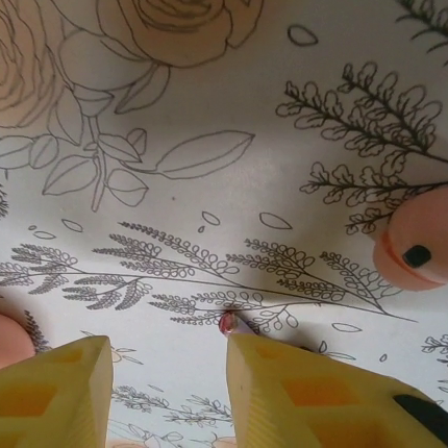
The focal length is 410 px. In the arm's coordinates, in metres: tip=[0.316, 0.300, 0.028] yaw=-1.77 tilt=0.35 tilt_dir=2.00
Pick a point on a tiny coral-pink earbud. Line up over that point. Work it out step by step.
Tiny coral-pink earbud: at (436, 244)
Spot straight below the gripper: (186, 298)
Error right in the picture ~ 0.042 m
Error up in the picture ~ 0.042 m
Picture right, in the arm's axes = (cos(yaw), sin(yaw)) = (cos(-1.77), sin(-1.77)) = (-0.198, -0.980)
Picture up, in the arm's axes = (-sin(yaw), cos(yaw)) = (0.980, -0.198)
Move = error right * picture right + error up * picture up = 0.042 * (-0.198, -0.980) + 0.042 * (0.980, -0.198) = (0.033, -0.049) m
New position = tip + move = (0.316, 0.300) + (0.033, -0.049) = (0.349, 0.251) m
Distance to move = sqrt(0.033**2 + (-0.049)**2) = 0.059 m
Lined up to begin with (within 0.02 m)? 0.059 >= 0.02, so no
